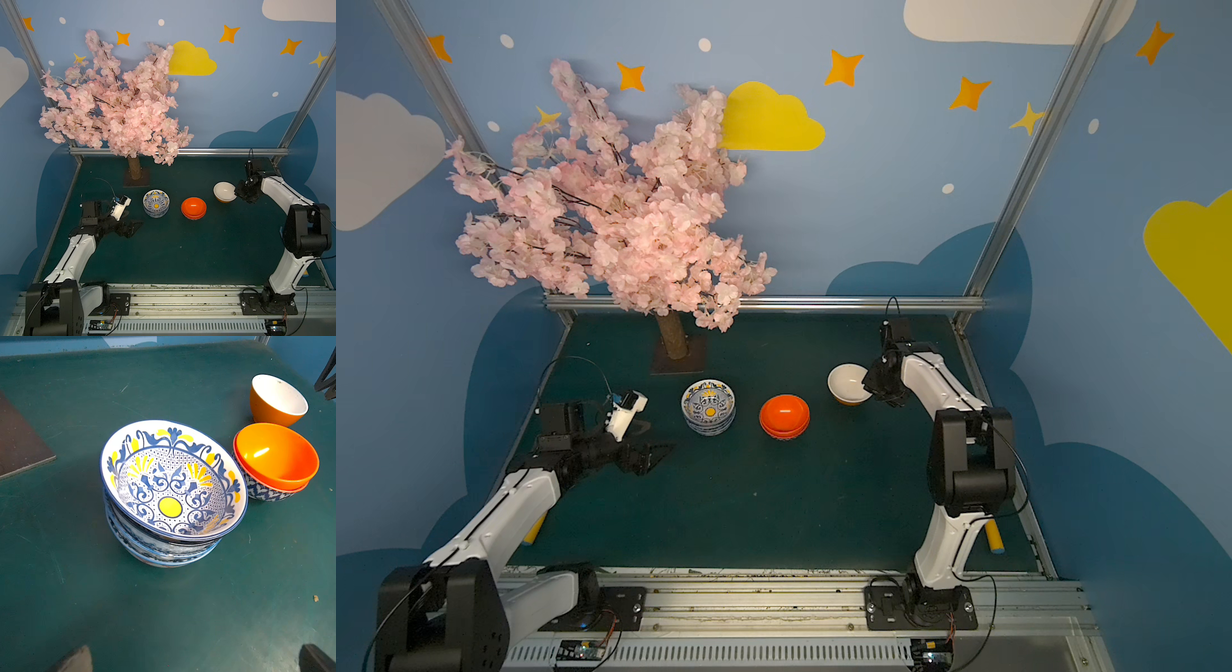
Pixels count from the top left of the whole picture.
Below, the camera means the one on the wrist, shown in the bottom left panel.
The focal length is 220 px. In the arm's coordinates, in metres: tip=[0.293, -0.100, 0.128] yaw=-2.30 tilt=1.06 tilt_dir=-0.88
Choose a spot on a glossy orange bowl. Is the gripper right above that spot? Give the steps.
Glossy orange bowl: at (277, 456)
Going straight down, the gripper lands at: (163, 660)
Gap right in the image ≈ 0.143 m
Gap up in the image ≈ 0.239 m
Image right, in the arm's axes = (cos(yaw), sin(yaw)) = (cos(-2.30), sin(-2.30)) = (-0.666, -0.746)
Image up, in the arm's axes = (-sin(yaw), cos(yaw)) = (0.746, -0.666)
Move = gap right × image right + gap up × image up = 0.143 × (-0.666, -0.746) + 0.239 × (0.746, -0.666) = (0.083, -0.266) m
New position = tip + move = (0.293, -0.100) + (0.083, -0.266) = (0.376, -0.366) m
Length of the move = √(0.083² + (-0.266)²) = 0.279 m
Lined up (within 0.02 m)? 0.279 ≥ 0.02, so no
